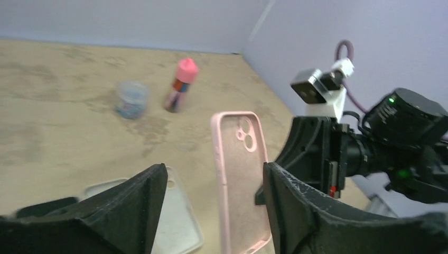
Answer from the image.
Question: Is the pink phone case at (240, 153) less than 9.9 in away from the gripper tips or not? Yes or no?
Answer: yes

